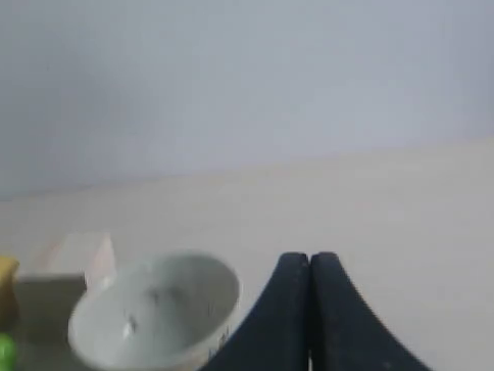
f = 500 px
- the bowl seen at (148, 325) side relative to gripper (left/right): left
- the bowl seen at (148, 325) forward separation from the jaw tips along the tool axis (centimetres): 24
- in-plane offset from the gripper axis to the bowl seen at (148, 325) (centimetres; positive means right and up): [-13, -21]
